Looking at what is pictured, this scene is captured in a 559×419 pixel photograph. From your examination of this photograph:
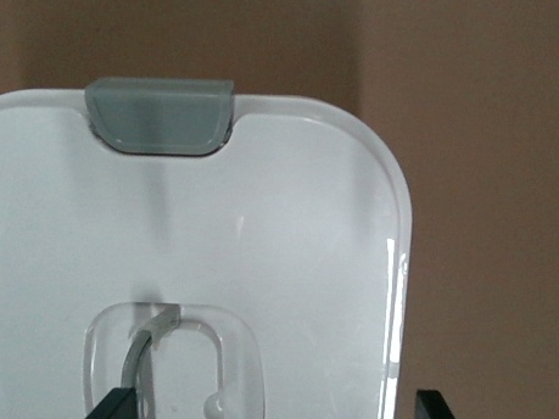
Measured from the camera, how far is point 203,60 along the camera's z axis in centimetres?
36.0

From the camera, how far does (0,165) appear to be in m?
0.228

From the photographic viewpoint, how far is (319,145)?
214 mm

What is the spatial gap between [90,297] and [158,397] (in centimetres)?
6.6

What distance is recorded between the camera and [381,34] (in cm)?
34.7

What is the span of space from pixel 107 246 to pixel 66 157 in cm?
4.6

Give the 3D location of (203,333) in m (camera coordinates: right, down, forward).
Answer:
(-0.039, 0.065, 0.245)

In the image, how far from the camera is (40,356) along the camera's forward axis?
25.5 centimetres

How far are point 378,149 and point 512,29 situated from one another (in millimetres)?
202

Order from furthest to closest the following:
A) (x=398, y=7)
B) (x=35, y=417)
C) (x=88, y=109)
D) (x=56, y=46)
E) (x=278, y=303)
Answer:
(x=56, y=46) → (x=398, y=7) → (x=35, y=417) → (x=278, y=303) → (x=88, y=109)

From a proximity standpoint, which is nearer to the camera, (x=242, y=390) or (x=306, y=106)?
(x=306, y=106)

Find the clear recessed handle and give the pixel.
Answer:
(197, 408)

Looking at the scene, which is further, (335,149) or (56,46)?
(56,46)

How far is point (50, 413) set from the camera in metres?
0.264

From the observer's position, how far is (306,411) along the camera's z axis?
251 millimetres

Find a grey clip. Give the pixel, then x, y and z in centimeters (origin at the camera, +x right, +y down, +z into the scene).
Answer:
(160, 113), at (-5.2, -4.1, 21.2)

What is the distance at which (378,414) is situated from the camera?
0.248 meters

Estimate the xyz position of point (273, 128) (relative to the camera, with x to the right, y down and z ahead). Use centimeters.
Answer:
(-0.2, -3.6, 21.4)

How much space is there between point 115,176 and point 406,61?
0.231m
